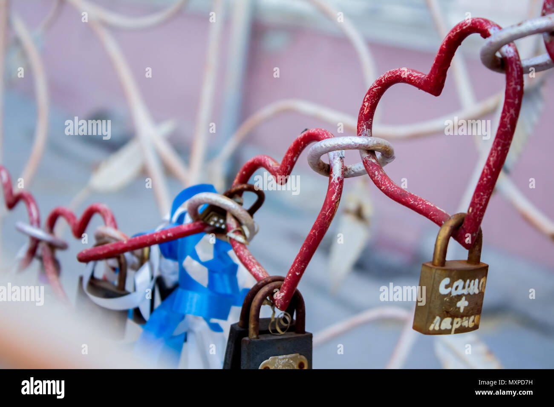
Width across the rusty brass padlock located at (452, 287), please.
a. 0.037 m
b. 0.022 m
c. 0.014 m
a

Is the red heart-shaped metal link located at (435, 90)'s width under 0.05 m?
a. Yes
b. No
b

Give me the longest visible dimension of the rusty brass padlock located at (452, 287).
a. 0.045 m
b. 0.161 m
c. 0.105 m
d. 0.069 m
d

closest to cam between the metal ring link located at (349, 145) and the blue ribbon located at (191, 290)?
a. the metal ring link
b. the blue ribbon
a

Measure the metal ring link located at (349, 145) for me, longest side.
a. 0.082 m
b. 0.050 m
c. 0.019 m
d. 0.031 m
b

